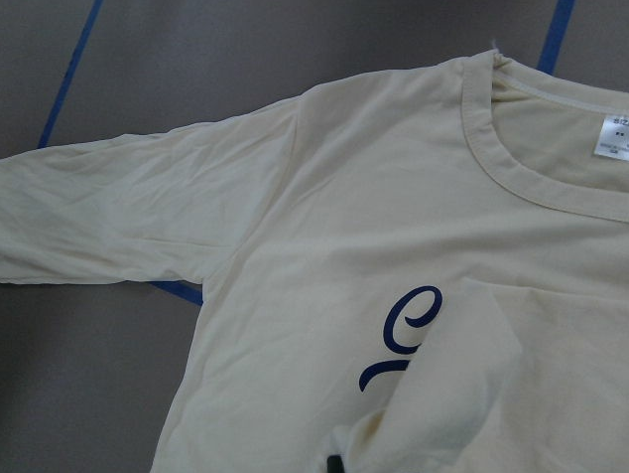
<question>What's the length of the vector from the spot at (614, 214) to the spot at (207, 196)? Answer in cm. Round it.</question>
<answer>I get 27 cm.</answer>
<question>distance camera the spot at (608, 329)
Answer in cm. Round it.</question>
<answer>Approximately 26 cm.</answer>
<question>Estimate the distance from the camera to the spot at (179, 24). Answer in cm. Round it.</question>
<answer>Looks like 40 cm.</answer>
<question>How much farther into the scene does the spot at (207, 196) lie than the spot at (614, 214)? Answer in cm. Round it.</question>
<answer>That's about 9 cm.</answer>
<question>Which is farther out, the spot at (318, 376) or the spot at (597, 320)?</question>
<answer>The spot at (318, 376) is farther.</answer>
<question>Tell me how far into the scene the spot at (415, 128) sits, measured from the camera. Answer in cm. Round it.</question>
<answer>31 cm.</answer>
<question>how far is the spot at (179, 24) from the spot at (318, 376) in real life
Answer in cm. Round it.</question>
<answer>Approximately 32 cm.</answer>
